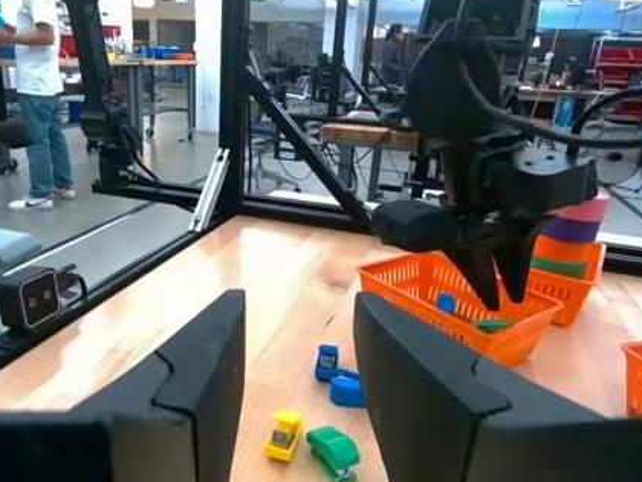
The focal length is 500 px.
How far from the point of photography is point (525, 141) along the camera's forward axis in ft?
1.25

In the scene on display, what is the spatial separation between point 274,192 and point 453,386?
808 millimetres

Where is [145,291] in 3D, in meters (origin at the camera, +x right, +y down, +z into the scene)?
(-0.194, 0.056, 0.530)

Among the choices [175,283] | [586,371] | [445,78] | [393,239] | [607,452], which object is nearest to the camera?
[607,452]

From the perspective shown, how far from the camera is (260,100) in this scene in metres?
0.78

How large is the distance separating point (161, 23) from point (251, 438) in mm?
4508

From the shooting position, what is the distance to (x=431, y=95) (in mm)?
342

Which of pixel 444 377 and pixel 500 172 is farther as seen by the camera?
pixel 500 172

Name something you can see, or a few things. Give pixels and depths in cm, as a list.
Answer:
- tape rolls [575,231]: 52.6 cm

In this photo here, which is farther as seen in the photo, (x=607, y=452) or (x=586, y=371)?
(x=586, y=371)

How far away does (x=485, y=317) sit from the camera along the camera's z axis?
519 millimetres

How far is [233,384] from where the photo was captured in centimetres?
8.2

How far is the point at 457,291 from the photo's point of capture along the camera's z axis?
0.55m

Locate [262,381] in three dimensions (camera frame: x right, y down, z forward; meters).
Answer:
(-0.048, 0.113, 0.399)

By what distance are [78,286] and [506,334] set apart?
1.335ft

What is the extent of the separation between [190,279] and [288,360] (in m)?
0.19

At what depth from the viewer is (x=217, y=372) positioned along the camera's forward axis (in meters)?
0.07

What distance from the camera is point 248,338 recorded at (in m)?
0.46
